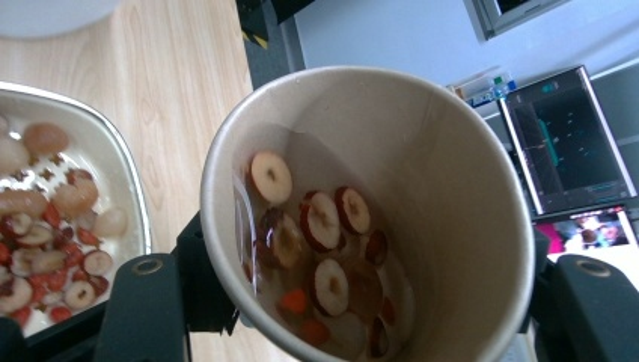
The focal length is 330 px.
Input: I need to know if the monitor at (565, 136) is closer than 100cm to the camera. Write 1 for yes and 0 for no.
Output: 0
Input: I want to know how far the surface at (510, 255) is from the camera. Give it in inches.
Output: 2.9
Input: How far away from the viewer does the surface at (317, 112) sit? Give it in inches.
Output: 4.1
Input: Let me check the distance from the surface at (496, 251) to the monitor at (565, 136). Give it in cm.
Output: 170.7
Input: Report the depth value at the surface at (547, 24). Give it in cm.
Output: 112.6
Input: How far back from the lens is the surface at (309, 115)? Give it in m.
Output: 0.104
